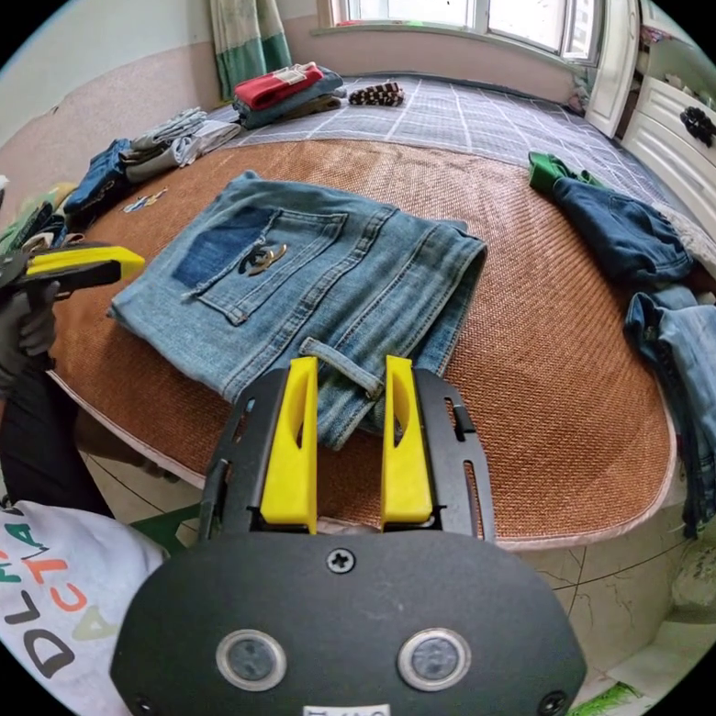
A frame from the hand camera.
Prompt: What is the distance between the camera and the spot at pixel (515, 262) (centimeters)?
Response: Approximately 39.8 centimeters.

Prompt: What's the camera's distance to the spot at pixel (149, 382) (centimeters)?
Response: Its depth is about 31.6 centimeters.

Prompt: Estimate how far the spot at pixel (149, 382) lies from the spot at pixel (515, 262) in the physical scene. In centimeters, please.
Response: Around 63.5 centimeters.

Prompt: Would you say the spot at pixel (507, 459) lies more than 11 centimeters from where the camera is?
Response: Yes

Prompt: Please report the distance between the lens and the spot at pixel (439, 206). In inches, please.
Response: It's about 18.9 inches away.

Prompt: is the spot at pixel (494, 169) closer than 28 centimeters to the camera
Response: No

